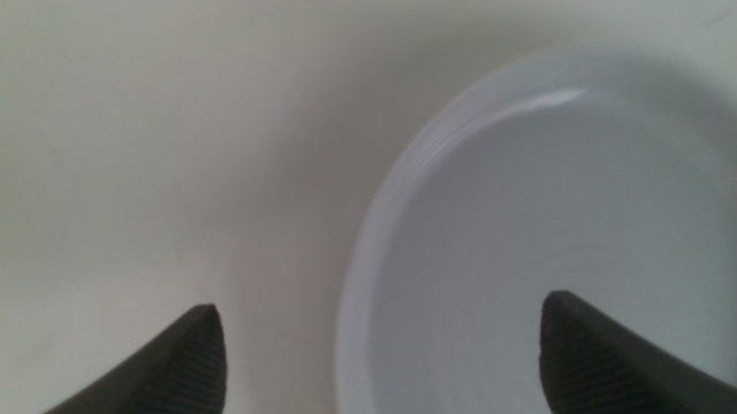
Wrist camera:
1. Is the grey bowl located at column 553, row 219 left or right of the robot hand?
right
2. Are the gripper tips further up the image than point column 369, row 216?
no
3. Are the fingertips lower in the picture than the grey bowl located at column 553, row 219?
yes
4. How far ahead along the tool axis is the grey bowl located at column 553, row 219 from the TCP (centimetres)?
7.6 centimetres
